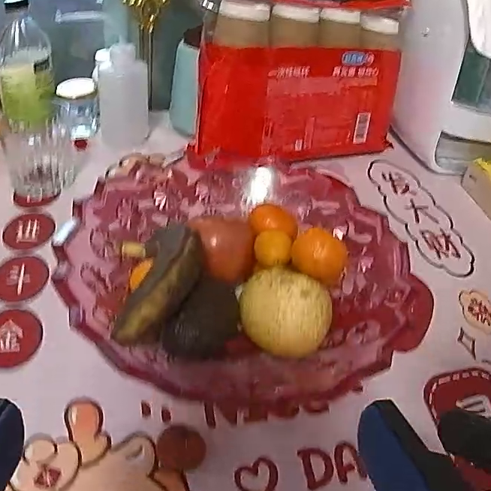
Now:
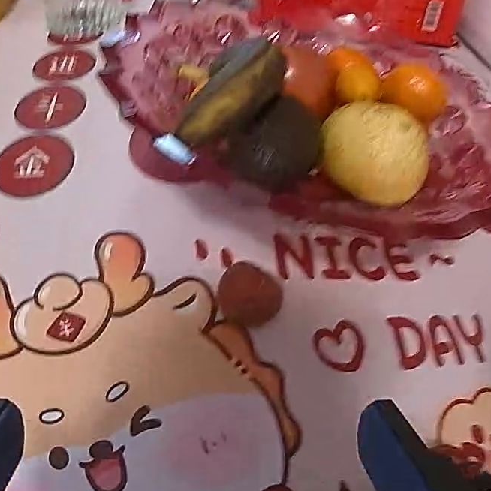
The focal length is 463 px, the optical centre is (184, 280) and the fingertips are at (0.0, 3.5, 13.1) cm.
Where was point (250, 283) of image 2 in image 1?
[182, 439]
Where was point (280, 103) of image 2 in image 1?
[202, 285]
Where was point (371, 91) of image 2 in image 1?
[281, 257]
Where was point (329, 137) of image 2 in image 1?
[247, 303]
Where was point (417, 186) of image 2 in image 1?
[319, 339]
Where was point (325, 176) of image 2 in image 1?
[245, 334]
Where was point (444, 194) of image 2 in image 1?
[349, 335]
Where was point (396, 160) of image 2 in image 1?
[298, 323]
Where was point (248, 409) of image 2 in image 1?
out of view
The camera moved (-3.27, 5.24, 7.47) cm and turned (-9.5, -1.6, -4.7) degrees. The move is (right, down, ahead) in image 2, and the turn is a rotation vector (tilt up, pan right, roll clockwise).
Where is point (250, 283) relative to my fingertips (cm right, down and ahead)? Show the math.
Same point in image 1: (182, 439)
Lens distortion: too large to triangulate
Depth by eye ≈ 22.9 cm
Right of the camera = (x − centre x) × depth / focal length = (250 − 184) × 22.9 / 463 = 3.3 cm
Down from the camera = (y − centre y) × depth / focal length = (283 − 280) × 22.9 / 463 = 0.1 cm
From the fingertips = (right, down, depth) − fingertips = (3.3, 0.1, 22.9) − (0.0, 3.5, 13.1) = (3.3, -3.4, 9.8) cm
Is that point where the fingertips would close? no
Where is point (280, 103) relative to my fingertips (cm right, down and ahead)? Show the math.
Same point in image 1: (202, 285)
Lens distortion: too large to triangulate
Depth by eye ≈ 24.1 cm
Right of the camera ≈ 5.3 cm
Down from the camera ≈ -9.9 cm
From the fingertips = (right, down, depth) − fingertips = (5.3, -9.9, 24.1) − (0.0, 3.5, 13.1) = (5.3, -13.4, 11.0) cm
Is that point where the fingertips would close? no
